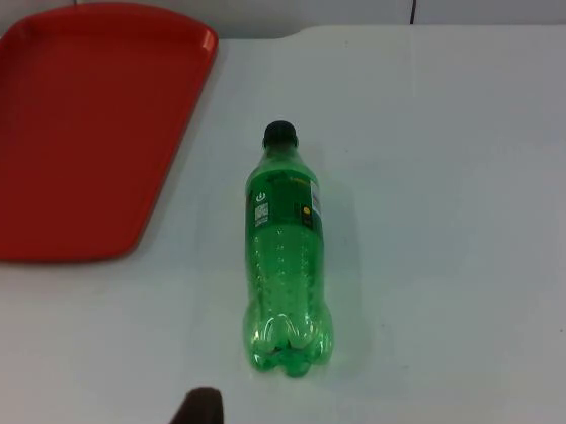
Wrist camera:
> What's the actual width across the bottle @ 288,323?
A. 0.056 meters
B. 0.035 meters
A
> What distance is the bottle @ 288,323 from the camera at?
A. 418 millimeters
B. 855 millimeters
A
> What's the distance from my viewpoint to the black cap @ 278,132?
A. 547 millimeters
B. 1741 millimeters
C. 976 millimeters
A
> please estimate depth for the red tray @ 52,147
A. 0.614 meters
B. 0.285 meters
A
